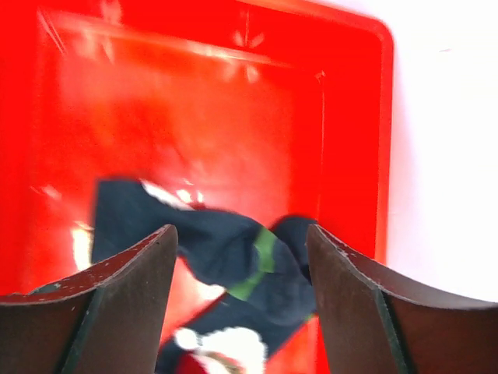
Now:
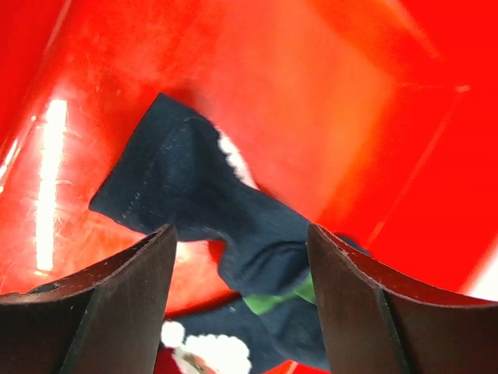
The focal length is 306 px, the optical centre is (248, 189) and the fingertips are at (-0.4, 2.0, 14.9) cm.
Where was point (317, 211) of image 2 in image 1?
[256, 207]
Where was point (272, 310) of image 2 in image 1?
[253, 292]
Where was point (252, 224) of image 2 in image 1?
[202, 234]
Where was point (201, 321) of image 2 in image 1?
[204, 321]
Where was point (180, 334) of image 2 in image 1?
[193, 337]
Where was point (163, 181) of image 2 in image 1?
[125, 229]
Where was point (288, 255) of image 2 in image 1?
[241, 245]
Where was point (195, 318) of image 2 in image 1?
[199, 320]
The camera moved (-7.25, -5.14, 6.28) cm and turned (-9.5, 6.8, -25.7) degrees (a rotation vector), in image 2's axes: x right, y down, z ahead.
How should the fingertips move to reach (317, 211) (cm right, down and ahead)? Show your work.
In image 1: (256, 207)
Lens distortion: small
Without the rotation = (256, 207) rotated by (9.5, -6.8, 25.7) degrees = (223, 151)
Shift in x = 223 − 317 = -94 px
Pixels from centre = 223 − 248 = -25 px
Depth = (focal length × move right − pixels from centre × move ahead) ÷ shift = (306 × (-7.25) − (-25) × 6.28) ÷ (-94) = (-2218.5 − (-157)) ÷ (-94) = -2061.5 ÷ (-94) = 21.9 cm
Right of the camera = (x − centre x) × depth ÷ focal length = (317 − 248) × 21.9 ÷ 306 = 4.9 cm
Down from the camera = (y − centre y) × depth ÷ focal length = (211 − 189) × 21.9 ÷ 306 = 1.6 cm
From the fingertips = (right, down, depth) − fingertips = (4.9, 1.6, 21.9) − (-0.4, 2.0, 14.9) = (5.3, -0.4, 7.0) cm
Between the fingers? no
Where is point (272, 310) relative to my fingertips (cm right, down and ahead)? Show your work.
In image 1: (253, 292)
Lens distortion: small
Without the rotation = (253, 292) rotated by (9.5, -6.8, 25.7) degrees = (185, 225)
Shift in x = 185 − 272 = -87 px
Pixels from centre = 185 − 248 = -63 px
Depth = (focal length × move right − pixels from centre × move ahead) ÷ shift = (306 × (-7.25) − (-63) × 6.28) ÷ (-87) = (-2218.5 − (-395.64)) ÷ (-87) = -1822.86 ÷ (-87) = 21.0 cm
Right of the camera = (x − centre x) × depth ÷ focal length = (272 − 248) × 21.0 ÷ 306 = 1.6 cm
Down from the camera = (y − centre y) × depth ÷ focal length = (310 − 189) × 21.0 ÷ 306 = 8.3 cm
From the fingertips = (right, down, depth) − fingertips = (1.6, 8.3, 21.0) − (-0.4, 2.0, 14.9) = (2.0, 6.3, 6.1) cm
Between the fingers? no
